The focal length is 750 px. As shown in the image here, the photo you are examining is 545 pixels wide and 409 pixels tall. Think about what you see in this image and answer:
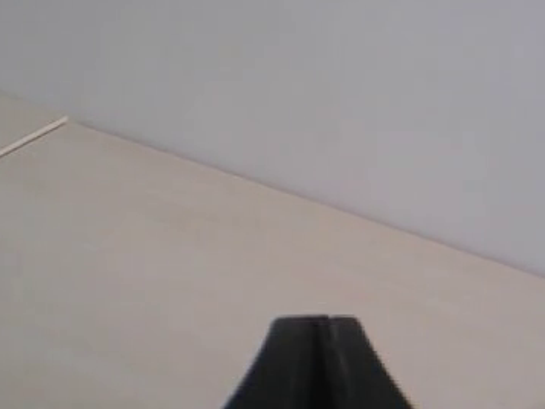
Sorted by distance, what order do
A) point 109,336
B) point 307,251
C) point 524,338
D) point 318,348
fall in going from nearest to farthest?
point 318,348, point 109,336, point 524,338, point 307,251

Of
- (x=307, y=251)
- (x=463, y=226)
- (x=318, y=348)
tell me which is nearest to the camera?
(x=318, y=348)

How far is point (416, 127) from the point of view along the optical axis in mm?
657

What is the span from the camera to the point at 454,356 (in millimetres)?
542

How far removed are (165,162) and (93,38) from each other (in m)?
0.133

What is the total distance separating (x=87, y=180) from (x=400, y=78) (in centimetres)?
28.4

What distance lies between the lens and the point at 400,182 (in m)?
0.688

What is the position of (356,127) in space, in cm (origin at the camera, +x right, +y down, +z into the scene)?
(7.6, -7.0, 67.5)

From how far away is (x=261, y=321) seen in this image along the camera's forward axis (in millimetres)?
528

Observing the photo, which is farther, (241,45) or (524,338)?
(241,45)

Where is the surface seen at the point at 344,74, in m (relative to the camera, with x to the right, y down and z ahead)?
(0.063, -0.115, 0.654)

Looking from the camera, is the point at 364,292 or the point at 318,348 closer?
the point at 318,348

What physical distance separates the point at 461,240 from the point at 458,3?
0.223m

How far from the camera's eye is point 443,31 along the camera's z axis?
2.003 ft

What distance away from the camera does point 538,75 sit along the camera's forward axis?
1.984 feet

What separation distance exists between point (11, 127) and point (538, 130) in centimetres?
47.6

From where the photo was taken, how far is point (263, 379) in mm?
95

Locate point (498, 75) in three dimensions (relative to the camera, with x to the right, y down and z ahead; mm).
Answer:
(188, -108, 615)

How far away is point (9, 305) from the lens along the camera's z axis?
48.2cm

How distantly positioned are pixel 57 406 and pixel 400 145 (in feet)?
1.244

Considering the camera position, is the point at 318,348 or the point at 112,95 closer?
the point at 318,348

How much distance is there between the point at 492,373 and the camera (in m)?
0.533

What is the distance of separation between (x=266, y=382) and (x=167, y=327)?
1.351 feet
